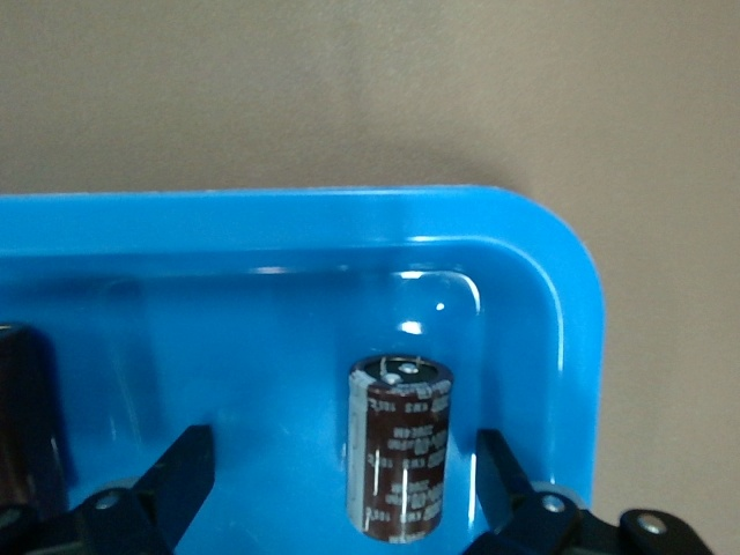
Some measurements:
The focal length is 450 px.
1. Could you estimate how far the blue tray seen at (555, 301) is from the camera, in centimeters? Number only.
11.0
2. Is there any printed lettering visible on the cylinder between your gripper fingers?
Yes, there is.
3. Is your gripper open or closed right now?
My gripper is open.
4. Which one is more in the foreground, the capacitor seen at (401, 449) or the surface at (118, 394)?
capacitor seen at (401, 449)
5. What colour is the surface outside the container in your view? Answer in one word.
Beige
